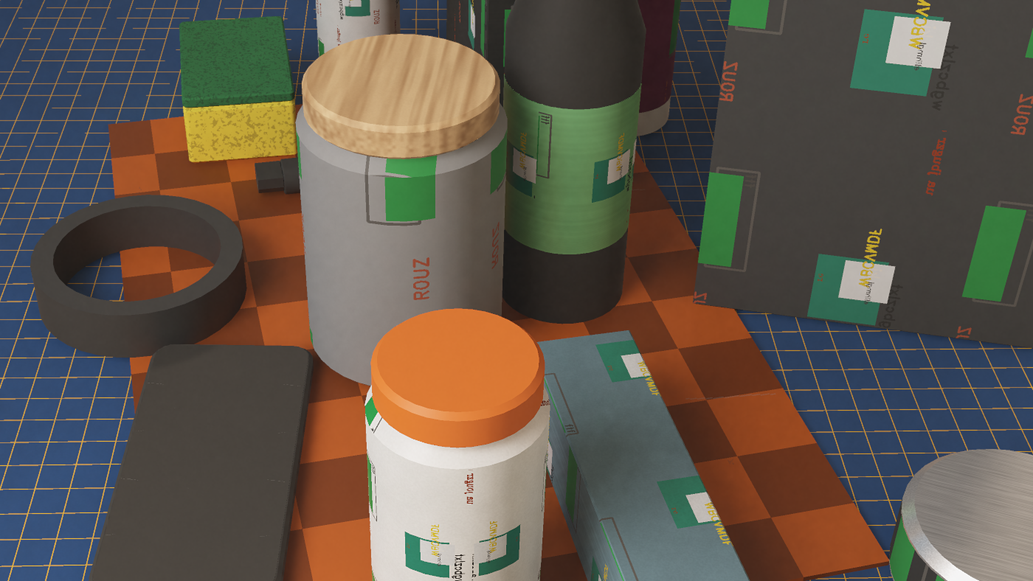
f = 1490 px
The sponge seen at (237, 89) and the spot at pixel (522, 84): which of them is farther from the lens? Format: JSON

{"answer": "sponge seen at (237, 89)"}

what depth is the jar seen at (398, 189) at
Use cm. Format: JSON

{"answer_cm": 58.4}

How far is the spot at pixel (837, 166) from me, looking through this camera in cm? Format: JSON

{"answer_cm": 65.2}

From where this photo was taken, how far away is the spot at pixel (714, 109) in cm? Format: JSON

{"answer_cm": 86.5}

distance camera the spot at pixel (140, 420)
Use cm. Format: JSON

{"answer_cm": 62.2}

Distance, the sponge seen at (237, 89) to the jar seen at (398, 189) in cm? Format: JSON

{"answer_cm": 23.0}

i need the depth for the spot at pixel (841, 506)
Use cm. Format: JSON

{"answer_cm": 60.5}

